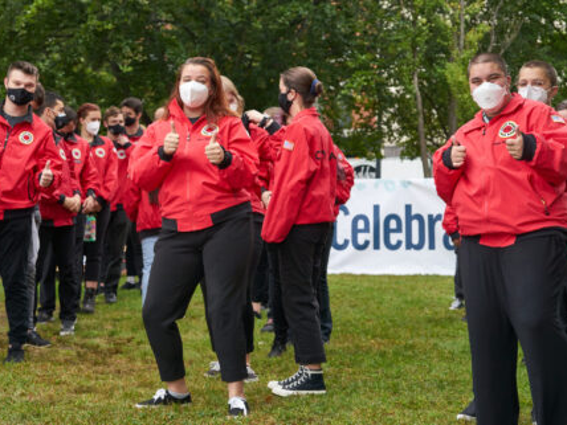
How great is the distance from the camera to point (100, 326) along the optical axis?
355 inches

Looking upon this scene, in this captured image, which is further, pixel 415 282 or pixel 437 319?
pixel 415 282

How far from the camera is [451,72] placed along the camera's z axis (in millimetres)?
25407

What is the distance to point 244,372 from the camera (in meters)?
5.30

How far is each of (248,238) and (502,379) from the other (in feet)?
5.73

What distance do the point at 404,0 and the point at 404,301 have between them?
57.8ft

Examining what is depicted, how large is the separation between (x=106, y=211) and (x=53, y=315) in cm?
135

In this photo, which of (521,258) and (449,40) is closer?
(521,258)

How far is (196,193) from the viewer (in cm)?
511

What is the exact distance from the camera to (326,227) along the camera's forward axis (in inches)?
245

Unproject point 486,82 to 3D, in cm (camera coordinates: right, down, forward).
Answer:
(100, -64, 428)

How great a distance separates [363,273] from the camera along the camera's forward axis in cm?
1501

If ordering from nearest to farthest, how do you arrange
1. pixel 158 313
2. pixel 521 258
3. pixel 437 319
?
pixel 521 258, pixel 158 313, pixel 437 319

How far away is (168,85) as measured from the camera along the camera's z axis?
22.6 meters

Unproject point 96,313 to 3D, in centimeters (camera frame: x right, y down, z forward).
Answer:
(-220, 118, 1003)

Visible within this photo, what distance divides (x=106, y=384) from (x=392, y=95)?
23988mm

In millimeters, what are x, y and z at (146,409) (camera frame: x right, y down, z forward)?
(-853, 1229, 5320)

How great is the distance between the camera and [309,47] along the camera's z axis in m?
21.9

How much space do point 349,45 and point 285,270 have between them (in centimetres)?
1738

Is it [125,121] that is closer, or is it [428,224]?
[125,121]

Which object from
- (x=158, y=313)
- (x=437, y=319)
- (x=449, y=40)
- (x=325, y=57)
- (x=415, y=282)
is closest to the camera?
(x=158, y=313)

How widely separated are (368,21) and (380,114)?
6.73 metres

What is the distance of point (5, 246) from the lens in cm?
688
